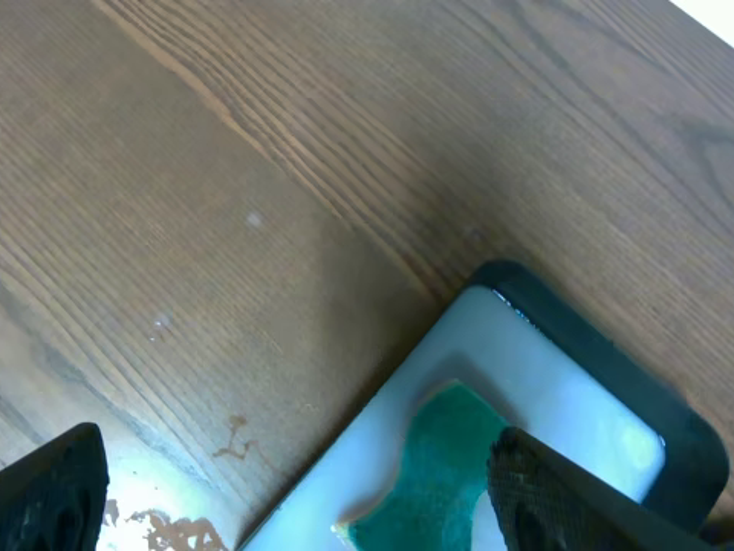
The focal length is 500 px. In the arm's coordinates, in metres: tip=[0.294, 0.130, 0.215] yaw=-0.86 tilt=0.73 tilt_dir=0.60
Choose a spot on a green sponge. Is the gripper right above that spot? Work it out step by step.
Green sponge: at (419, 521)
Going straight down, the gripper lands at: (262, 424)
Error right in the picture: about 0.095 m
Error up in the picture: about -0.055 m
Picture right, in the arm's axes = (cos(yaw), sin(yaw)) = (cos(-0.86), sin(-0.86)) = (0.652, -0.758)
Picture up, in the arm's axes = (-sin(yaw), cos(yaw)) = (0.758, 0.652)
Move = error right * picture right + error up * picture up = 0.095 * (0.652, -0.758) + (-0.055) * (0.758, 0.652) = (0.020, -0.108) m
New position = tip + move = (0.294, 0.130) + (0.020, -0.108) = (0.314, 0.022) m
Distance to move = sqrt(0.020^2 + (-0.108)^2) = 0.110 m
Lined up (within 0.02 m)? 0.110 >= 0.02, so no
